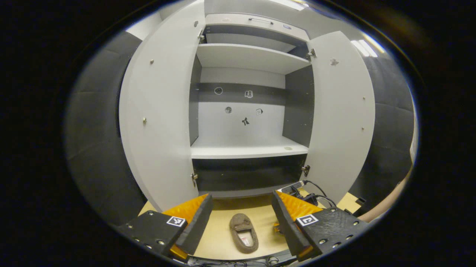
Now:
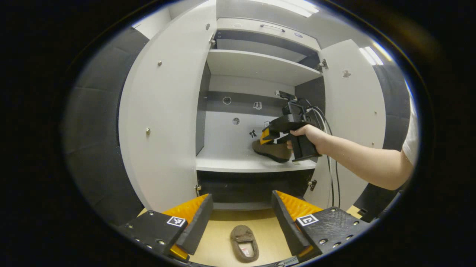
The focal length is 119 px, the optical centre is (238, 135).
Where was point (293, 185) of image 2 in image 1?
[287, 172]
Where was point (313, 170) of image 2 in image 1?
[305, 155]
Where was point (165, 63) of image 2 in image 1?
[156, 61]
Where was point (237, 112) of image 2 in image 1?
[229, 102]
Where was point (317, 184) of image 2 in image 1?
[310, 169]
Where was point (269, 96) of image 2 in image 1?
[260, 84]
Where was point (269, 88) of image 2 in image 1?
[259, 78]
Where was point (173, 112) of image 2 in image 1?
[167, 104]
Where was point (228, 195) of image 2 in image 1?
[225, 182]
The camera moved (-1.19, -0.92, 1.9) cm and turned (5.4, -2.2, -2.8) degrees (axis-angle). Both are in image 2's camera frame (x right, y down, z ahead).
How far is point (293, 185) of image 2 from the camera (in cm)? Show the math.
In image 1: (287, 172)
Lens distortion: too large to triangulate
Depth by eye ≈ 52.9 cm
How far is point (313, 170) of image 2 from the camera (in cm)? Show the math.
In image 1: (305, 155)
Lens distortion: too large to triangulate
Depth by eye ≈ 41.4 cm
